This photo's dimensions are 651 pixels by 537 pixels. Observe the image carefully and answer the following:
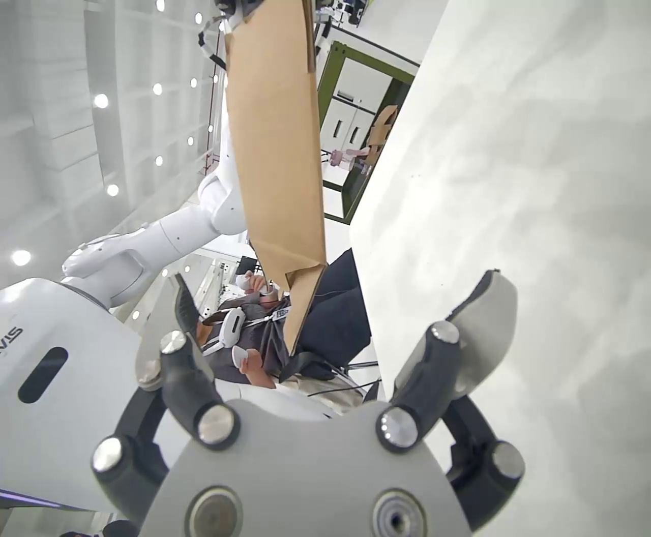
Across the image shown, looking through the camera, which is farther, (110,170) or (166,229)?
(110,170)

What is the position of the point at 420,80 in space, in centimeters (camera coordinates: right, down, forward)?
(20.9, -35.5, 46.6)

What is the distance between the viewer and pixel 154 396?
0.239 ft

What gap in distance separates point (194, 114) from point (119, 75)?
2050mm

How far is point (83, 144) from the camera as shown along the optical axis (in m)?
3.566

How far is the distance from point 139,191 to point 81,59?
2370mm

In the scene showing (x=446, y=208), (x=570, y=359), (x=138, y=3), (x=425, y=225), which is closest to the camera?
(x=570, y=359)

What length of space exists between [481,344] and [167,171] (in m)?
6.742

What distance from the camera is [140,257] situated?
18.86 inches

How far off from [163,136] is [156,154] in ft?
1.318

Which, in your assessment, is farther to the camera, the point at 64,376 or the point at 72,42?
the point at 72,42

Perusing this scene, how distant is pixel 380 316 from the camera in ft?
1.410

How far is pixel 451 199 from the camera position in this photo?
31.4 centimetres

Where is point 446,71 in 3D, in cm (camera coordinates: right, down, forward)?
(21.8, -31.1, 38.3)

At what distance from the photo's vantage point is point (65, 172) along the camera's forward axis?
3.458 meters

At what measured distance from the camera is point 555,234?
17.9cm

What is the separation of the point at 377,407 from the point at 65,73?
518.0cm

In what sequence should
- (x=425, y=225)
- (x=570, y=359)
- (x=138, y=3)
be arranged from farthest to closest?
(x=138, y=3)
(x=425, y=225)
(x=570, y=359)

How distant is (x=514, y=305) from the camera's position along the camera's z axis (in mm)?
77

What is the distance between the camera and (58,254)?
3.661m

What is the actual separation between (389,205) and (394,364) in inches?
11.89

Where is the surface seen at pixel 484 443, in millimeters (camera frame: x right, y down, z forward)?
(50, 56, 67)

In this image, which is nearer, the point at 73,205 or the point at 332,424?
the point at 332,424
